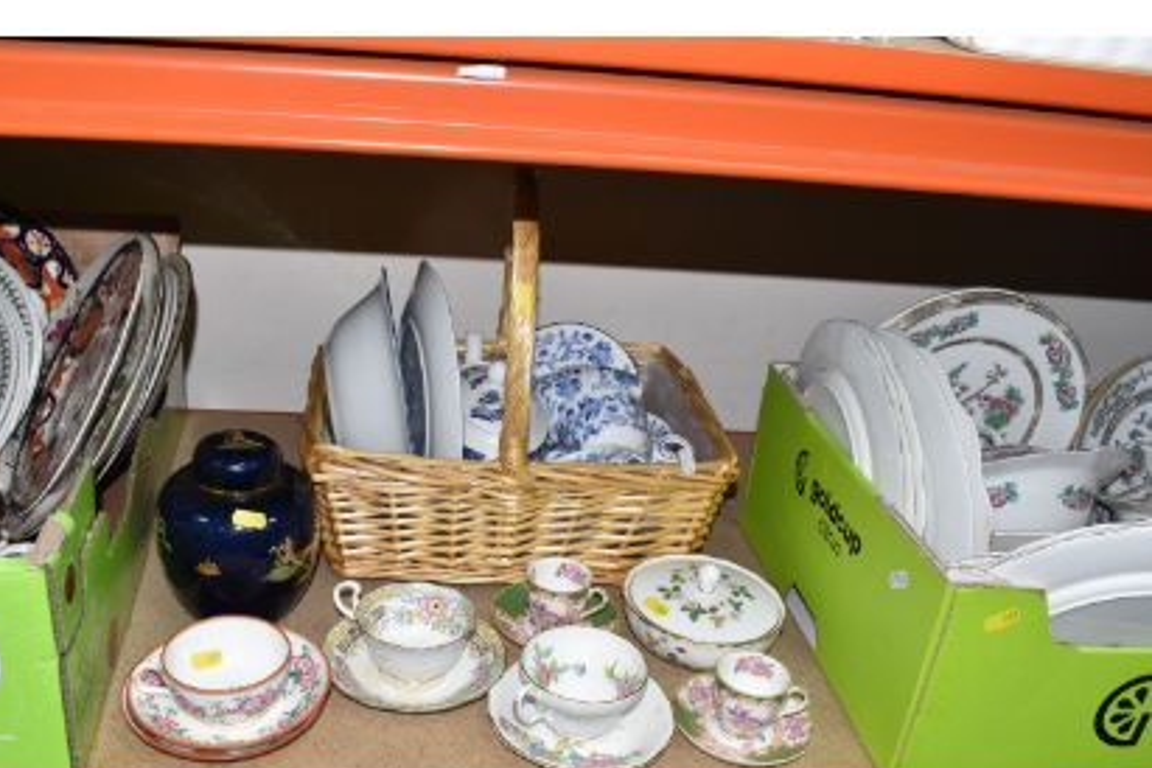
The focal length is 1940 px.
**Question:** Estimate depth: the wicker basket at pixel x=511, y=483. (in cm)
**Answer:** Approx. 155.1 cm

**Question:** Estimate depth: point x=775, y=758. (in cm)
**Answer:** Approx. 151.1 cm

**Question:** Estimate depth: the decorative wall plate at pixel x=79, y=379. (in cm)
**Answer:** Approx. 156.0 cm

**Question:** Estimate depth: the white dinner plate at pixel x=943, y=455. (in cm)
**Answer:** Approx. 150.0 cm

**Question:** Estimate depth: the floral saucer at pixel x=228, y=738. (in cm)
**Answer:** Approx. 147.4 cm

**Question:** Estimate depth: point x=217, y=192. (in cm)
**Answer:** Approx. 177.5 cm

